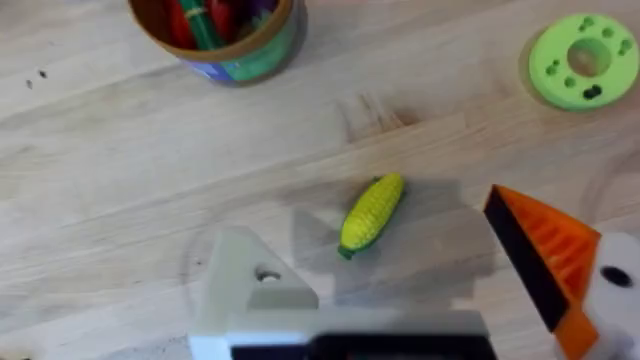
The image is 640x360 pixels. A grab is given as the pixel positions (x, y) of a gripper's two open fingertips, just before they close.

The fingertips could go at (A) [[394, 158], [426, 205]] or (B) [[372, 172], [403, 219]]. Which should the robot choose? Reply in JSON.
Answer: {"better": "B", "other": "slips"}

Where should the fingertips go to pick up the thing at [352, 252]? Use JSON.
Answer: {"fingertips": [[344, 199], [395, 230]]}

